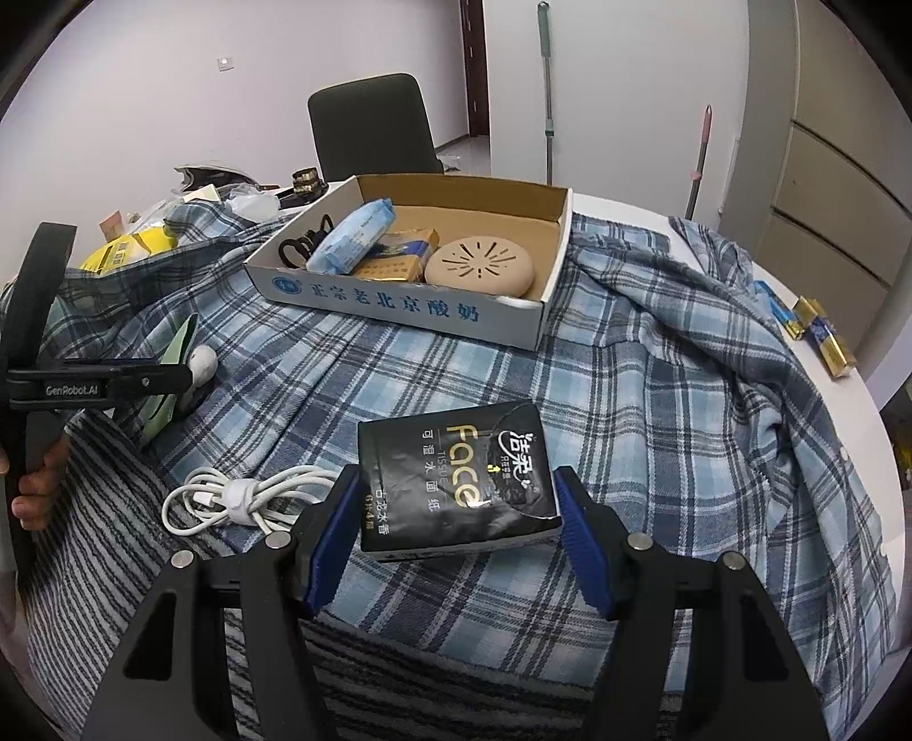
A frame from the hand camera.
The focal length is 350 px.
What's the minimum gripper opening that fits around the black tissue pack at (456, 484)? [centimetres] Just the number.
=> 5.9
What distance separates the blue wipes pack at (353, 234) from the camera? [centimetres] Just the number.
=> 23.5
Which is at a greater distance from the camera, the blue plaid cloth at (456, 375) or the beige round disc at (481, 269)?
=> beige round disc
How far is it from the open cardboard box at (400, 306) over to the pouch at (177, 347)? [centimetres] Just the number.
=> 16.4
